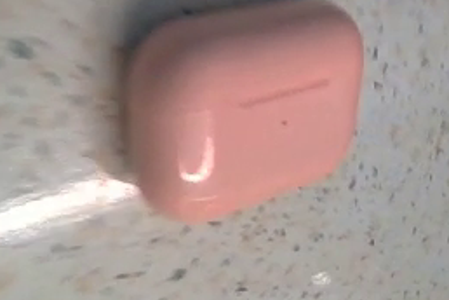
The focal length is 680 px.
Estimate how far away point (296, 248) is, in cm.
19.4
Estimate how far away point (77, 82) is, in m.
0.137
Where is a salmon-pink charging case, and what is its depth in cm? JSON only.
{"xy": [242, 96], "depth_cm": 13.5}
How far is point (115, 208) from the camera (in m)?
0.152
